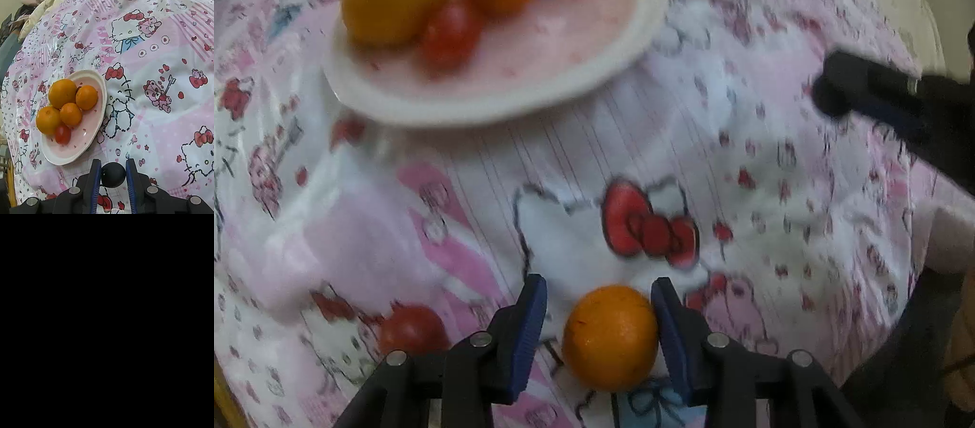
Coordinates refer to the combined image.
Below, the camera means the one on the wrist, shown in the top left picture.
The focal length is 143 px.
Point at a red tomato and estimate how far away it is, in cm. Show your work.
Position in the image: (62, 134)
Edge pixels: (58, 144), (67, 126)
Apparent size = √((67 − 58)² + (144 − 126)²) = 20 px
Physical size ≈ 4.0 cm
Distance = focal length × physical size ÷ apparent size = 143 × 4.0 ÷ 20 = 28.6 cm
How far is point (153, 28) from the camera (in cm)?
20.2
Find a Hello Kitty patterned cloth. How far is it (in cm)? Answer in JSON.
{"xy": [200, 103], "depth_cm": 15.5}
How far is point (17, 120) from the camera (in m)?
0.402
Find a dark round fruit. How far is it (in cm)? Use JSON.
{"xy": [113, 174], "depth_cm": 11.4}
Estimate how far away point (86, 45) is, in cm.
31.9
